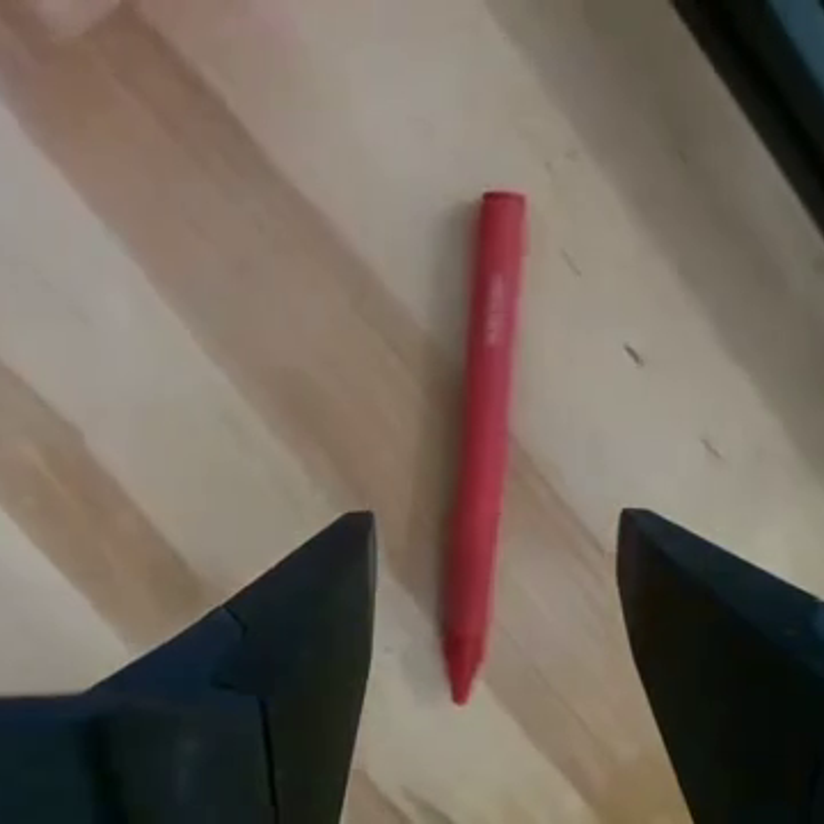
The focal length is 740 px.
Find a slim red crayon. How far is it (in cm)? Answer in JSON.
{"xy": [477, 436], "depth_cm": 12.5}
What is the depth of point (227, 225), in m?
0.118
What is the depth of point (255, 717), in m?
0.056
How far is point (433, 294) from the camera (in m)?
0.123
